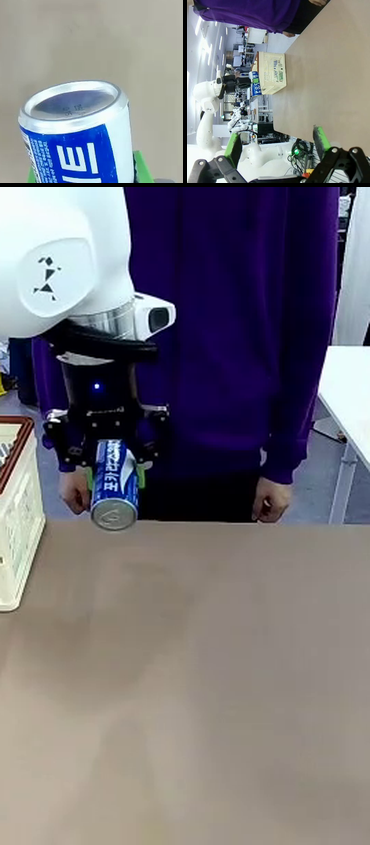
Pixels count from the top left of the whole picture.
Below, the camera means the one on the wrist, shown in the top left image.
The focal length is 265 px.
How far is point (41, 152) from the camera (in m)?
0.108
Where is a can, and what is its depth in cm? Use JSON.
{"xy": [82, 176], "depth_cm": 10.7}
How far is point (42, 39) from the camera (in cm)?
35.7
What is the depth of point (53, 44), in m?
0.359
